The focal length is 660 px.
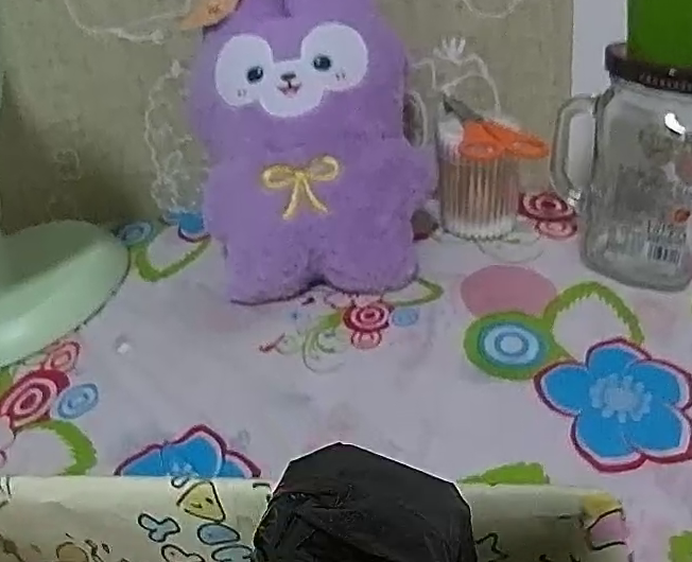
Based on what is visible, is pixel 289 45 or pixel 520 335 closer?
pixel 520 335

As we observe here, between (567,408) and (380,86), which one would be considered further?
(380,86)

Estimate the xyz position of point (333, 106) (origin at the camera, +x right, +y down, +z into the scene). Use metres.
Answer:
(-0.007, -0.101, 0.367)

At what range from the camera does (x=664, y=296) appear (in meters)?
0.37

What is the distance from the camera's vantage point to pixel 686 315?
35.0 cm

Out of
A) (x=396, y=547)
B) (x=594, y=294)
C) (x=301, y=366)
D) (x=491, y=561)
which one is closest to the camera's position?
(x=396, y=547)

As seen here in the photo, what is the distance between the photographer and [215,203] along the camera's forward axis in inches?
15.25

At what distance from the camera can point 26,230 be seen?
0.49 m

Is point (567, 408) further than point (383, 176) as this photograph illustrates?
No

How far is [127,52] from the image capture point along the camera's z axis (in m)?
0.46

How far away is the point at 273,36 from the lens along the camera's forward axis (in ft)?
1.25

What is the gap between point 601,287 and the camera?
0.38m

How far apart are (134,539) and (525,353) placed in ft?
0.76

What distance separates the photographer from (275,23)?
38.4 centimetres

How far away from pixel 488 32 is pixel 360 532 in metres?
0.41

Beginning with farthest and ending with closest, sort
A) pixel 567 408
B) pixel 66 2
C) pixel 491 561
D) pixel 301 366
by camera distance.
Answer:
pixel 66 2 → pixel 301 366 → pixel 567 408 → pixel 491 561

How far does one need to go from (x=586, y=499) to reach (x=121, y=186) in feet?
1.53

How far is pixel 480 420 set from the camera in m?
0.30

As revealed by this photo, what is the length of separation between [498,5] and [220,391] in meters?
0.32

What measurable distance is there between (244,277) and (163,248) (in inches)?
4.75

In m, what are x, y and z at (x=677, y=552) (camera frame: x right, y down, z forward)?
(0.136, 0.103, 0.222)

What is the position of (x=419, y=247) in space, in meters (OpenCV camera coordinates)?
(0.048, -0.023, 0.431)

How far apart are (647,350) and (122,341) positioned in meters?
0.31
